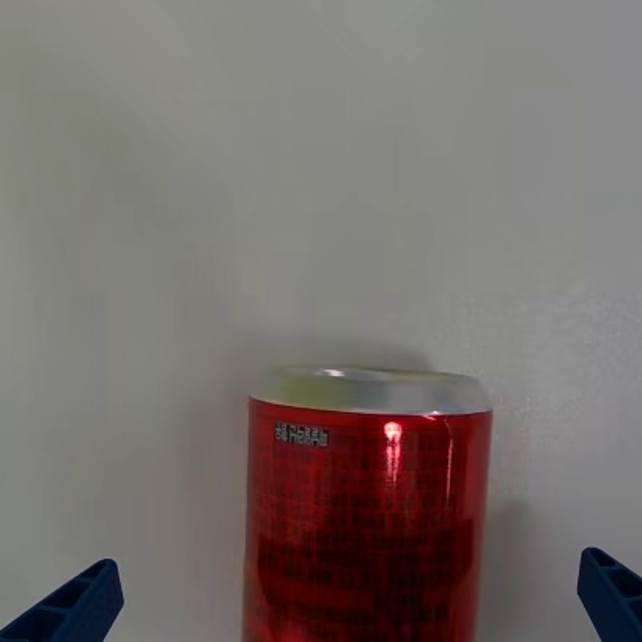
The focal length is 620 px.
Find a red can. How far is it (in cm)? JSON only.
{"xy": [365, 524], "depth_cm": 11.5}
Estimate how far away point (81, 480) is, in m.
0.16
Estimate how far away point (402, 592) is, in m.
0.12
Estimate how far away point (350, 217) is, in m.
0.16
